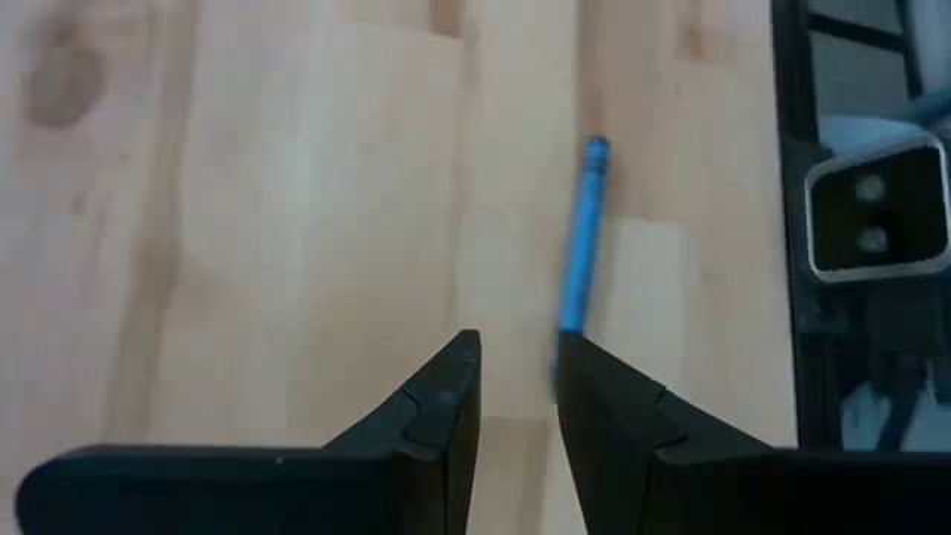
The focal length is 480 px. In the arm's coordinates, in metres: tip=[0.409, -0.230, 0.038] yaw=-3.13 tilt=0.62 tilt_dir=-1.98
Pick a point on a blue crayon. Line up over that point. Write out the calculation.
Blue crayon: at (581, 237)
Going straight down, the gripper lands at: (472, 360)
Gap right in the image ≈ 0.036 m
Gap up in the image ≈ 0.041 m
Image right, in the arm's axes = (cos(yaw), sin(yaw)) = (cos(-3.13), sin(-3.13)) = (-1.000, -0.012)
Image up, in the arm's axes = (-sin(yaw), cos(yaw)) = (0.012, -1.000)
Move = gap right · image right + gap up · image up = 0.036 · (-1.000, -0.012) + 0.041 · (0.012, -1.000) = (-0.036, -0.041) m
New position = tip + move = (0.409, -0.230) + (-0.036, -0.041) = (0.373, -0.271) m
Distance to move = √((-0.036)² + (-0.041)²) = 0.055 m
Lined up to begin with (within 0.02 m)? 0.055 ≥ 0.02, so no
